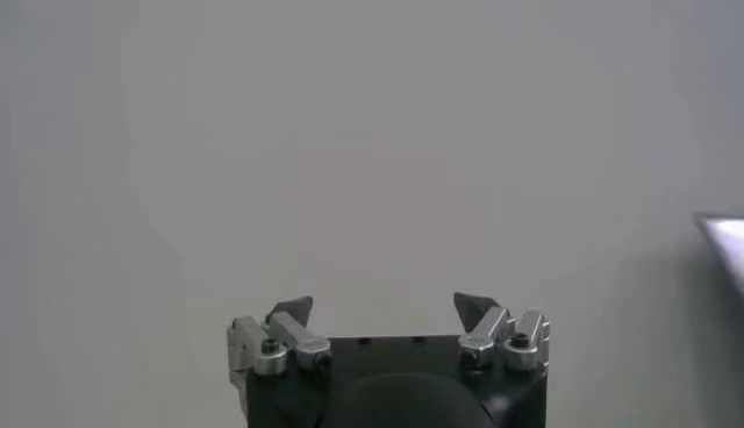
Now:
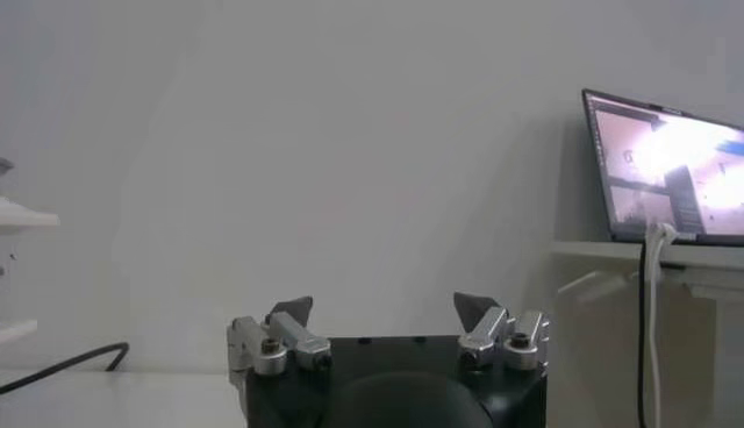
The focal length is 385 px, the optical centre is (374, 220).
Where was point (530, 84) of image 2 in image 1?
[624, 213]
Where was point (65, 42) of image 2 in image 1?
[112, 238]
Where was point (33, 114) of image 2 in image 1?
[71, 320]
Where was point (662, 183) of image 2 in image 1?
out of view
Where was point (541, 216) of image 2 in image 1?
[677, 382]
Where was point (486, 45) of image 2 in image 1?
[563, 177]
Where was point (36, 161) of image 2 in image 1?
[67, 374]
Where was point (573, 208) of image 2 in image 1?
[720, 366]
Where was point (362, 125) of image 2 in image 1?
[430, 289]
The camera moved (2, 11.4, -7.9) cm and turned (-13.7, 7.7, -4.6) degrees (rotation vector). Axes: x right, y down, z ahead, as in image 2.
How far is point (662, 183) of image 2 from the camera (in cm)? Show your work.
Same point in image 1: out of view, so can't triangulate
Estimated depth ≈ 62.2 cm
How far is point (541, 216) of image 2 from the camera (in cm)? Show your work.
Same point in image 1: (677, 382)
Lens distortion: small
With the camera's turn undone = (677, 382) rotated by (13.7, -7.7, 4.6) degrees = (576, 291)
Parallax in y = 291 − 216 = 75 px
Pixels from centre = 291 − 220 = 71 px
Depth = (focal length × move down − pixels from centre × move ahead) ÷ parallax = (385 × 11.4 − 71 × (-7.9)) ÷ 75 = (4389 − (-560.9)) ÷ 75 = 4949.9 ÷ 75 = 66.0 cm
